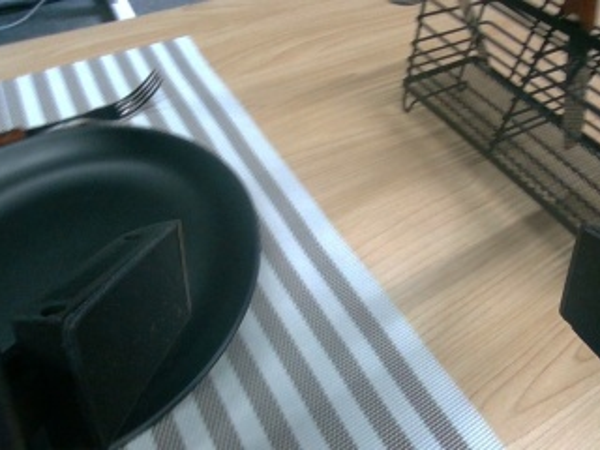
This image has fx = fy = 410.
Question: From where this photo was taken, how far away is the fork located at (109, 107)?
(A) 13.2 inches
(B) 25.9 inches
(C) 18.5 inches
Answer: A

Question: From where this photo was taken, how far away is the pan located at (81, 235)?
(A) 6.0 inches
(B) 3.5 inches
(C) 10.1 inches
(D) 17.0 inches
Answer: C

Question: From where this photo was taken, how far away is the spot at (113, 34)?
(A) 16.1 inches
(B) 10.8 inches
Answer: A

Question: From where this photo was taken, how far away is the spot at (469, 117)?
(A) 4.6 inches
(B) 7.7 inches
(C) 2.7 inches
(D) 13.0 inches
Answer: D

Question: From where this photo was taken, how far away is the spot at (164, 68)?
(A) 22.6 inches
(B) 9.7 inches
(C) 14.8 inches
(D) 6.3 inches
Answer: C

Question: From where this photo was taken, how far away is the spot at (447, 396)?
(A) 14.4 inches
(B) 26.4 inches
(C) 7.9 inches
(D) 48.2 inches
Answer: C

